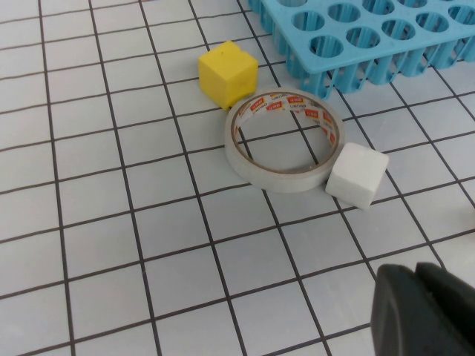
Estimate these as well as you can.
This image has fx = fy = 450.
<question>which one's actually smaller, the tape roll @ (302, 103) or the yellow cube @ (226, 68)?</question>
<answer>the yellow cube</answer>
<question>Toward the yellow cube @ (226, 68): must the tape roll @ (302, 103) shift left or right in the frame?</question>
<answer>left</answer>
